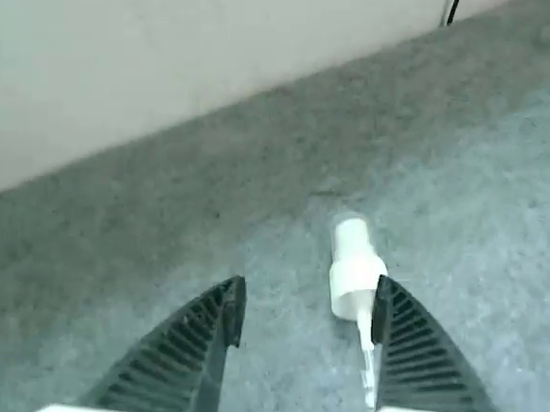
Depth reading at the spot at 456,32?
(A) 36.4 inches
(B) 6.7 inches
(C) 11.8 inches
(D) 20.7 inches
C
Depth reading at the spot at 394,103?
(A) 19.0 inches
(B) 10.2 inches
B
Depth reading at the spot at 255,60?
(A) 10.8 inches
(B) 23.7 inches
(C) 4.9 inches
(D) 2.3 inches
A
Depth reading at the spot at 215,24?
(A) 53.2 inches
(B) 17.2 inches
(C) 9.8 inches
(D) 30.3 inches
C
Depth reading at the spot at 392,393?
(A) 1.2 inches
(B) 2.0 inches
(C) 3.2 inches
C
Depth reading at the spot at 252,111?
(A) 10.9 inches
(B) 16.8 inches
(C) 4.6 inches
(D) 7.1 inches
A
